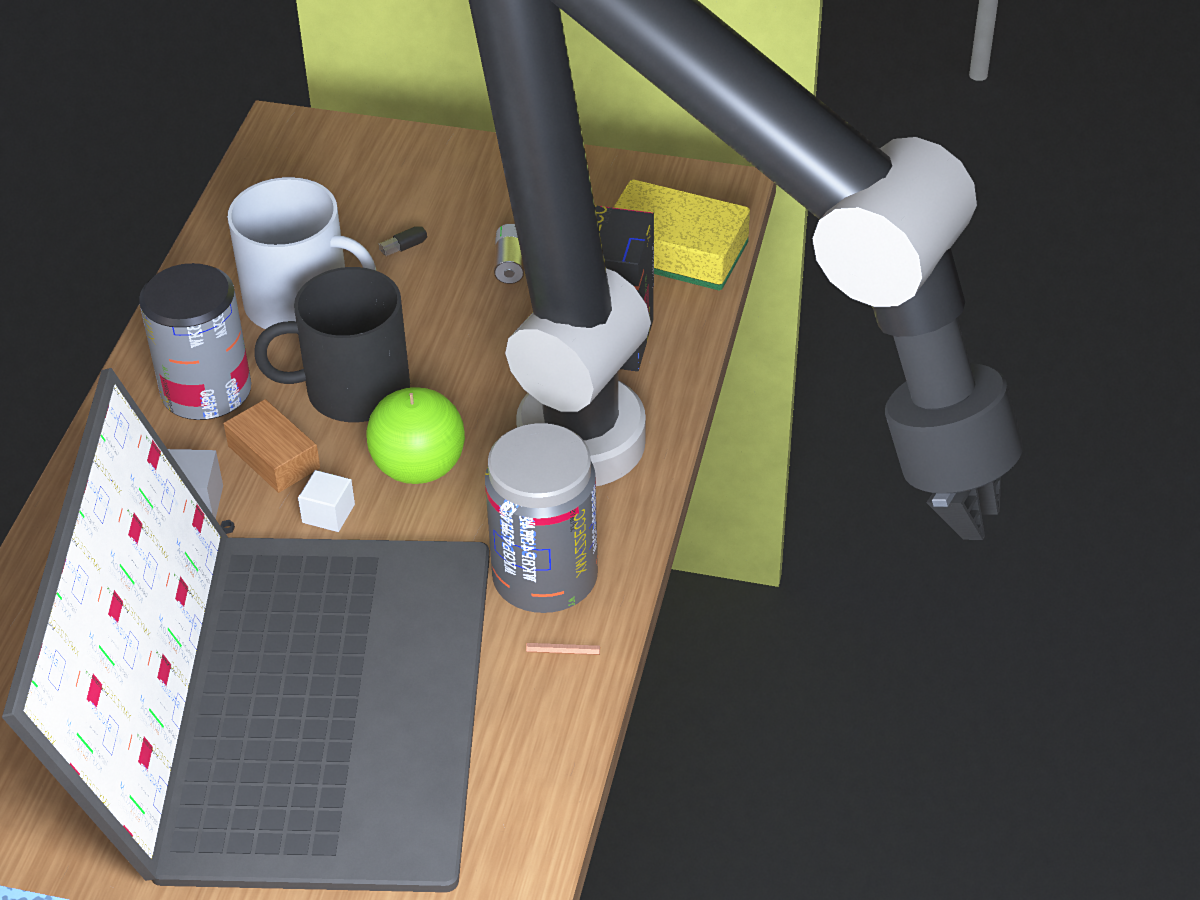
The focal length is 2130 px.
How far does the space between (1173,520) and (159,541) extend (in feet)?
5.028

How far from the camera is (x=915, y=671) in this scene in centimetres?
248.9

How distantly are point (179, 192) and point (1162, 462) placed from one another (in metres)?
1.450

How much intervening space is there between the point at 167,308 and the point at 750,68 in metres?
0.539

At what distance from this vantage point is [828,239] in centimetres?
137.5

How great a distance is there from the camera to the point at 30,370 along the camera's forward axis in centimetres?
286.6

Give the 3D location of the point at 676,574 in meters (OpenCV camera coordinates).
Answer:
(0.093, 0.152, 2.598)

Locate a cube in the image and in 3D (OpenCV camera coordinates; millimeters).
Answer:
(326, 501), at (-207, 39, 1616)

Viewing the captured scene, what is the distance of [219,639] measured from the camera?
1546 millimetres

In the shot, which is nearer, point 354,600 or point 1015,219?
point 354,600

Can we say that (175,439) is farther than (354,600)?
Yes

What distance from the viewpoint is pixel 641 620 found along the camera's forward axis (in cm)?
157.0

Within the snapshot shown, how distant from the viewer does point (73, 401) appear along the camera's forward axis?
9.264 ft

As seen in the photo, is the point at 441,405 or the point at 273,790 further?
the point at 441,405

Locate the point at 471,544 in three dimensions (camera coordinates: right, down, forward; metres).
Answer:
(-0.097, 0.071, 1.608)

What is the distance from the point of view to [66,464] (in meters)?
1.690

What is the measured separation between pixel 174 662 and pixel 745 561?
3.837 feet

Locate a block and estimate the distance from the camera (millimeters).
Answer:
(272, 445), 1663 millimeters

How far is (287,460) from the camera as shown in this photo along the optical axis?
1651mm
